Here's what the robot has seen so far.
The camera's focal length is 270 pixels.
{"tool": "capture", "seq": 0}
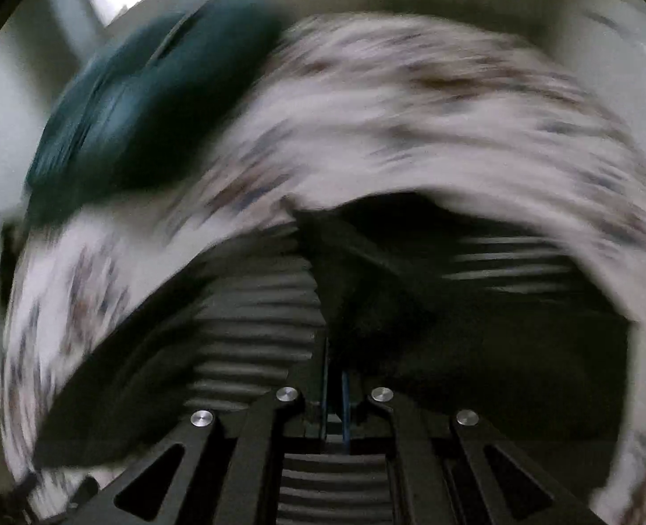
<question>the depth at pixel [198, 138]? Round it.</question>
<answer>44 cm.</answer>
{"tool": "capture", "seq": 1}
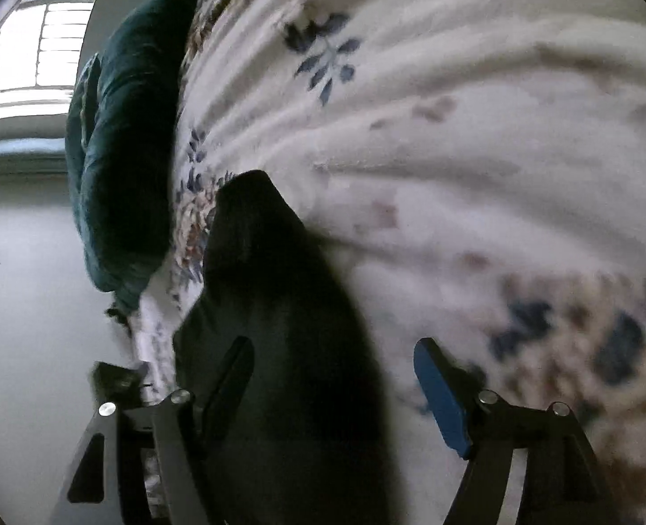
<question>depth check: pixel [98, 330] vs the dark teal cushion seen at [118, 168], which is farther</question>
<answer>Pixel [98, 330].</answer>
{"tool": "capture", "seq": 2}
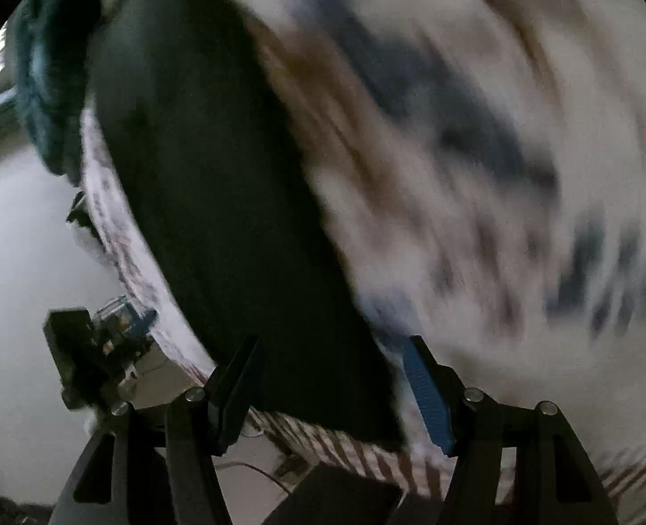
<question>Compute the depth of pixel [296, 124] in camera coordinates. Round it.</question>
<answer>15 cm.</answer>
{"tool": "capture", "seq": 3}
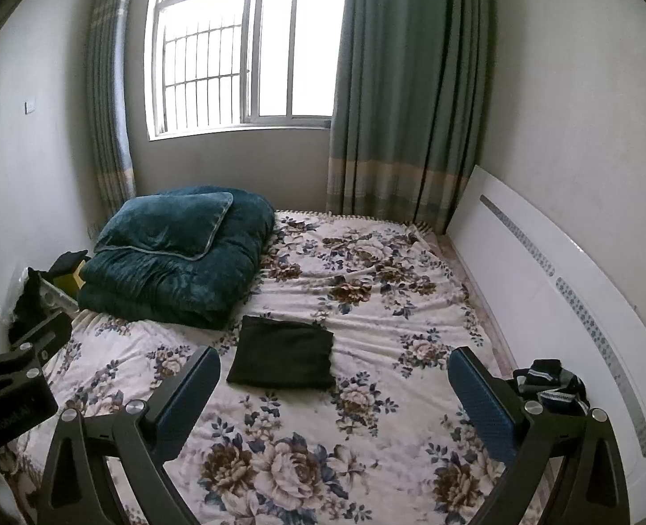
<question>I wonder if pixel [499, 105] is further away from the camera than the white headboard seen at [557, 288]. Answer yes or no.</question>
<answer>Yes.</answer>
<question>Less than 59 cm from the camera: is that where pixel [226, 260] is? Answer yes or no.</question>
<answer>No.</answer>
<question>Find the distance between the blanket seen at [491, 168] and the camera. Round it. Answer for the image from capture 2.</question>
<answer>10 cm.</answer>
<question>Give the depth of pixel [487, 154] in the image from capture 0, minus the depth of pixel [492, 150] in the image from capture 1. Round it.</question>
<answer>21 cm.</answer>
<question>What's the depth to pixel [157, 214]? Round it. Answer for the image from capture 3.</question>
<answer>115 cm.</answer>
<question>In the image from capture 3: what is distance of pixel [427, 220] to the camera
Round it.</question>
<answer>179 cm.</answer>
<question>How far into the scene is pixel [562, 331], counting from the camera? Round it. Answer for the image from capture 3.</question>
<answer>70 cm.</answer>
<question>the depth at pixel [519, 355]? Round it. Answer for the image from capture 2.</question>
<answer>13 cm.</answer>
